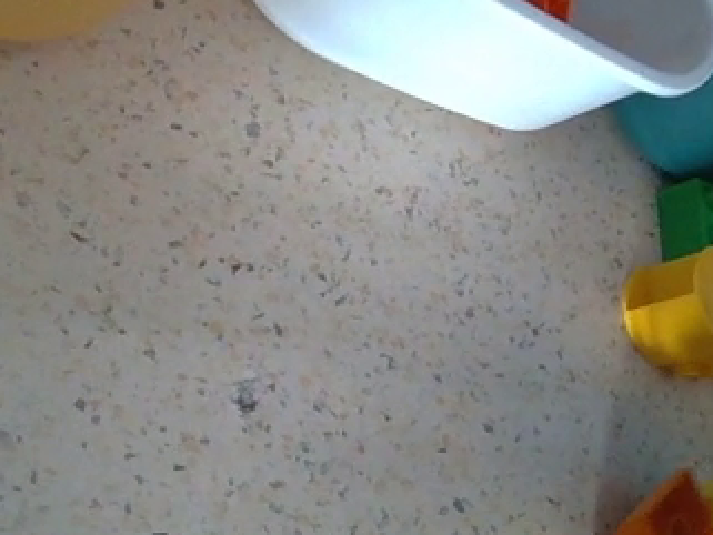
distance camera the point at (494, 5)
Measure in centimetres. 20.3 cm
I need to know which is nearer the camera, the point at (305, 320) or the point at (101, 529). the point at (101, 529)
Find the distance between the point at (485, 531) and the camera. Measure in centimetres. 24.4 cm
At what distance from the camera does the point at (703, 476) appear? Measure in centimetres. 31.4 cm
Based on this photo, what's the distance between the point at (305, 320) and the point at (101, 529)? Measure in centimetres. 7.3 cm
